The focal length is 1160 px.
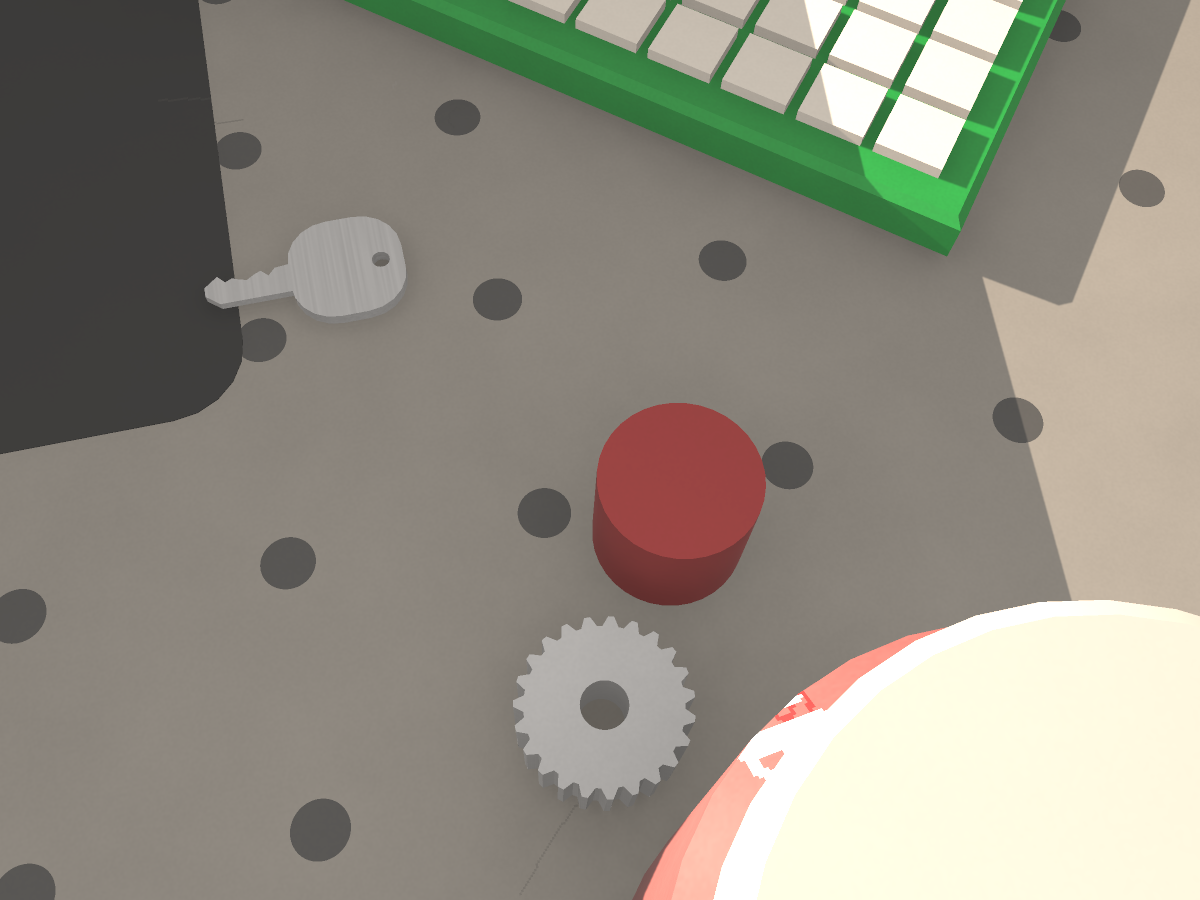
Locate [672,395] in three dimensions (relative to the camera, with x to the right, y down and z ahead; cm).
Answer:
(1.6, -1.2, 25.3)

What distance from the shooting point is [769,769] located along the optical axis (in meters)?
0.116

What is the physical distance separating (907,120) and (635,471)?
0.372 feet

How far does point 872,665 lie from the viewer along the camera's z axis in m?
0.122

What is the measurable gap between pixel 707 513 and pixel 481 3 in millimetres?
145

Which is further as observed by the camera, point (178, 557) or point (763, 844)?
point (178, 557)

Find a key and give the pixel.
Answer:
(329, 273)

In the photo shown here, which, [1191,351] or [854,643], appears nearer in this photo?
[854,643]

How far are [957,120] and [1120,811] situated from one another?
0.201 meters

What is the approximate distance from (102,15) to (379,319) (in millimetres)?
115

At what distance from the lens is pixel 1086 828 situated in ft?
0.321

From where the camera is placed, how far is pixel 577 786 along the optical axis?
8.11 inches

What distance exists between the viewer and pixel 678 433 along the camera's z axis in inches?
8.55

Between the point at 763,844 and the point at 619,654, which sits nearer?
the point at 763,844

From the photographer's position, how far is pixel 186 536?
0.773 ft

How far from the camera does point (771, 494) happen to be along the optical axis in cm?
24.4

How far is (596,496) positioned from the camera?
0.216 m

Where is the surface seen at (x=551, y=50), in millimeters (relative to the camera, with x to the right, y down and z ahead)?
(-11, -94, 274)
